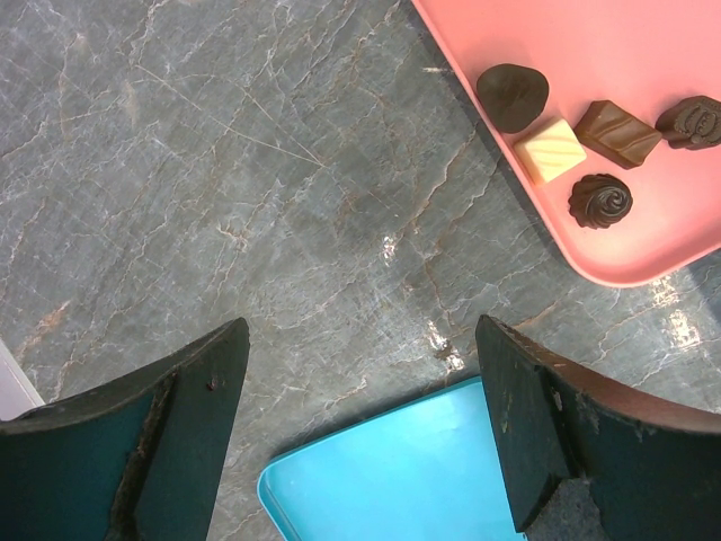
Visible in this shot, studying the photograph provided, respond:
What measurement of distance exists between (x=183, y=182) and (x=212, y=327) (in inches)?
3.71

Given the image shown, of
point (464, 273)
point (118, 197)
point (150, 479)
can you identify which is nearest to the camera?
point (150, 479)

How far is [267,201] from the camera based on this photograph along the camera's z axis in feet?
0.87

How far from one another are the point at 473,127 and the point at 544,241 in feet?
0.24

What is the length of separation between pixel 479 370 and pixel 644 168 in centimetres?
14.1

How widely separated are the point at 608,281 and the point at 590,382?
16.6 cm

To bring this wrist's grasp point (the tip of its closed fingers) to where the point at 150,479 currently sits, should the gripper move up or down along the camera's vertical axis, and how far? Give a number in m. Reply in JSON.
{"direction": "down", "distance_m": 0.020}

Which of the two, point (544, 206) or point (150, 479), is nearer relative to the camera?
point (150, 479)

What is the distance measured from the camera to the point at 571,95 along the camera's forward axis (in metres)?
0.22

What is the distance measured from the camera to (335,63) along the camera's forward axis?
0.24 meters

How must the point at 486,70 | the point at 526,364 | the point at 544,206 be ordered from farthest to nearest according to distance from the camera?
the point at 544,206, the point at 486,70, the point at 526,364

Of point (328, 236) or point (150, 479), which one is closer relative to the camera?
point (150, 479)

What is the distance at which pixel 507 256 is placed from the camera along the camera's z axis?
0.816 ft

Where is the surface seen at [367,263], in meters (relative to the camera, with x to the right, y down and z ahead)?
(0.000, -0.005, 0.263)

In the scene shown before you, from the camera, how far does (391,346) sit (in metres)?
0.27

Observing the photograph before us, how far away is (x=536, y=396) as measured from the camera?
9.7cm

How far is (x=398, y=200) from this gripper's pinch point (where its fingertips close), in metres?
0.12

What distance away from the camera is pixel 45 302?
306 mm

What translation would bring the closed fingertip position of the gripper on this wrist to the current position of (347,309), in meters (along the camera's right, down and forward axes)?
(-0.010, 0.004, 0.121)

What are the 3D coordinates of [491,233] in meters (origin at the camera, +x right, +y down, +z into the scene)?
(0.070, -0.022, 0.247)

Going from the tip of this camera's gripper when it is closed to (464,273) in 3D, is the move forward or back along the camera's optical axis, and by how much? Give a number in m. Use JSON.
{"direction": "forward", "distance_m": 0.105}

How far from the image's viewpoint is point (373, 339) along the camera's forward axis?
27.2 cm

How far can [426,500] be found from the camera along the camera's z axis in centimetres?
28.7

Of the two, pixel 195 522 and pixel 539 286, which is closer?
pixel 195 522

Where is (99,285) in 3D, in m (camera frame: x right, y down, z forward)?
(-0.181, 0.009, 0.296)

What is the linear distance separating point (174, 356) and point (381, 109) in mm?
183

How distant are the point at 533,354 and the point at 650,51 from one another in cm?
19.4
